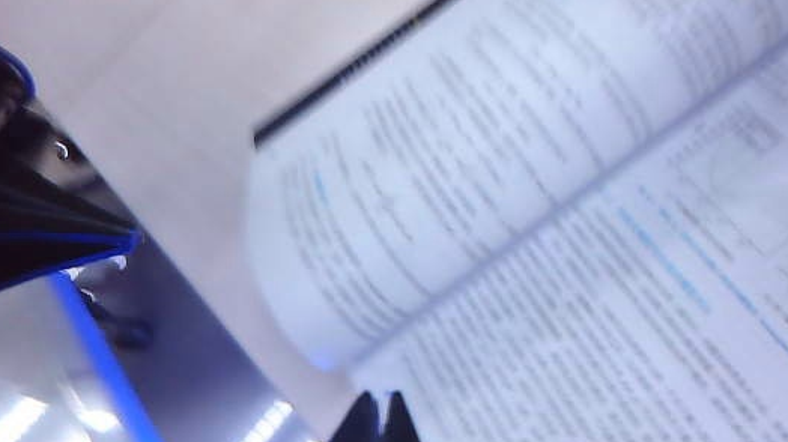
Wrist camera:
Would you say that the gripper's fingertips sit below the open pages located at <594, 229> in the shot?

yes

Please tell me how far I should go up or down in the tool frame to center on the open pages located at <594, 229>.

down: 4.0 inches

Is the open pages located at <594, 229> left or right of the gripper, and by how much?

right: 2.6 inches

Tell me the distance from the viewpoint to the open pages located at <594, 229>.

approximately 11.3 inches

